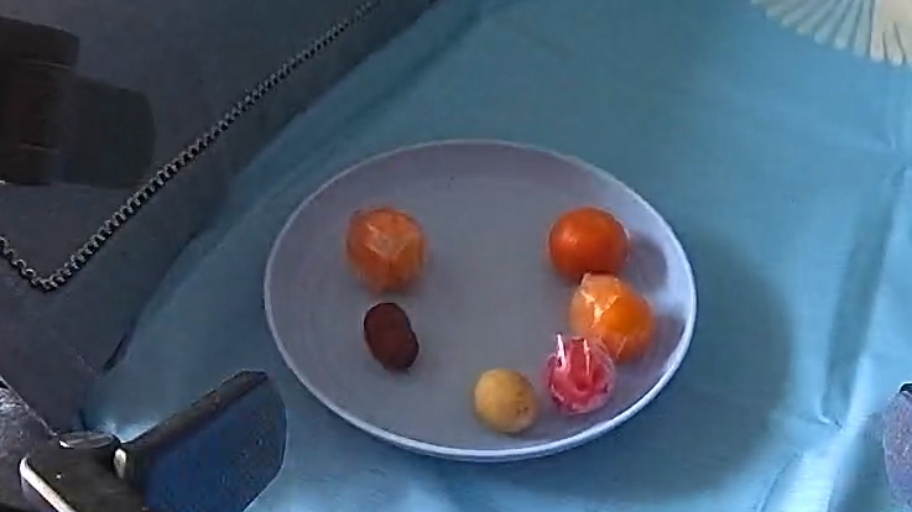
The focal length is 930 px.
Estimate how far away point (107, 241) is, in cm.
37.1
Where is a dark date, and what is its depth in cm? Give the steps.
Location: (387, 333)
Edges: (374, 304), (406, 371)
Apparent size = √((406 - 374)² + (371 - 304)²) = 74 px
Real size ≈ 3.2 cm
Distance from the camera = focal length · real size / apparent size = 930 · 3.2 / 74 = 40.2 cm
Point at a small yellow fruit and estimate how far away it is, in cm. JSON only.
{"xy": [505, 401], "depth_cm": 36.4}
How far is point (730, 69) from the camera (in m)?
0.604
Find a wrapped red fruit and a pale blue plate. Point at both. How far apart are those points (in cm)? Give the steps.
Wrapped red fruit: pixel (583, 374), depth ≈ 37.2 cm
Pale blue plate: pixel (311, 306), depth ≈ 40.0 cm
Gap in the image plane ≈ 12.4 cm
Depth gap = 40.0 - 37.2 = 2.8 cm
Distance = √(gap in the image plane² + depth gap²) = √(12.4² + 2.8²) = 12.7 cm
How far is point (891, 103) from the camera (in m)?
0.591
